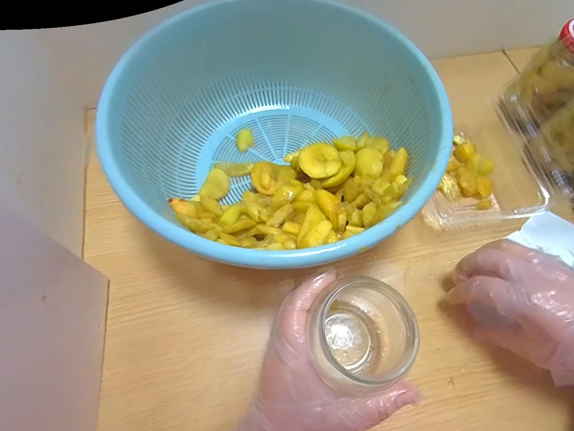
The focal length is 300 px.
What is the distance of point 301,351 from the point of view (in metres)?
0.217

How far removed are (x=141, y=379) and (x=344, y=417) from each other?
0.653ft

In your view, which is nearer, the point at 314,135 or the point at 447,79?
the point at 314,135

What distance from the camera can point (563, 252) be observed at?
1.111ft

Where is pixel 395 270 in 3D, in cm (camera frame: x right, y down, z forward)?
(12.3, 6.2, 33.2)

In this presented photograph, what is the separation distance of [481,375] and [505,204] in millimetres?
209

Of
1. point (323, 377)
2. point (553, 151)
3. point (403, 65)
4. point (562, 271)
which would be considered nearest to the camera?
point (323, 377)

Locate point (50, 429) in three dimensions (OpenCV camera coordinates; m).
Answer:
(-0.236, 0.214, 0.312)

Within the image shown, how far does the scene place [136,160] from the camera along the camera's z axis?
0.297 metres

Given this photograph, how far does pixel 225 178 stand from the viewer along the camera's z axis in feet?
1.238

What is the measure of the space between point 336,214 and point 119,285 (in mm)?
241

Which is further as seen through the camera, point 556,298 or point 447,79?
point 447,79

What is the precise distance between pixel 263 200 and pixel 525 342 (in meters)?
0.278

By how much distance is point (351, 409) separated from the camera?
203mm

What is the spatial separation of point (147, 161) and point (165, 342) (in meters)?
0.183

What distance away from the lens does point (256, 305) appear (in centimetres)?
31.8

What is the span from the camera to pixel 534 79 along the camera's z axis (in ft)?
1.221

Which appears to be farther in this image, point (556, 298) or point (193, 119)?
point (193, 119)

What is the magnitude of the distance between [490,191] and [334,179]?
0.212 metres

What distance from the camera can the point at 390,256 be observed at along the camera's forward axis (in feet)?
1.110

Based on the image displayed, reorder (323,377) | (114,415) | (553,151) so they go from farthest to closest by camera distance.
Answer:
1. (553,151)
2. (114,415)
3. (323,377)

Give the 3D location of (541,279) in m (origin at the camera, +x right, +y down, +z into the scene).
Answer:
(0.207, 0.052, 0.234)

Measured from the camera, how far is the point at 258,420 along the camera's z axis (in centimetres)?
21.5
